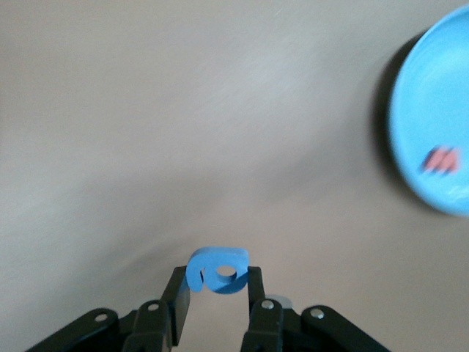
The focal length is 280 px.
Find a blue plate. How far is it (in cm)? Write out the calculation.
Pixel: (429, 108)
Opposite edges: (429, 30), (429, 204)
Size in pixels = 204 - 30 = 174 px
Physical size ≈ 16.1 cm
Depth = focal length · physical size / size in pixels = 280 · 16.1 / 174 = 25.9 cm
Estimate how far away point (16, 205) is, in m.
0.249
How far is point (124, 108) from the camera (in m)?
0.251
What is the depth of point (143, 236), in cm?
26.5
